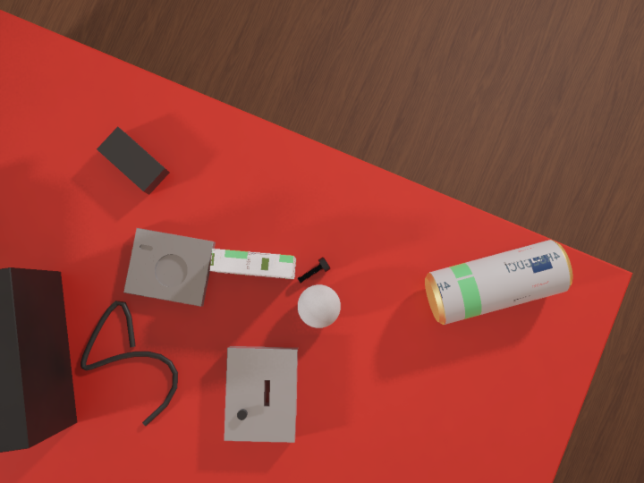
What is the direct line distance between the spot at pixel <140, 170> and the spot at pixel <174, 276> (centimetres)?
11.3

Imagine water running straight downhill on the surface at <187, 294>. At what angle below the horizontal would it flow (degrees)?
0

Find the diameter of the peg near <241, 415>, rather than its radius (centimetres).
1.0

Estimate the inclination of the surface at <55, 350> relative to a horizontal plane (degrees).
90

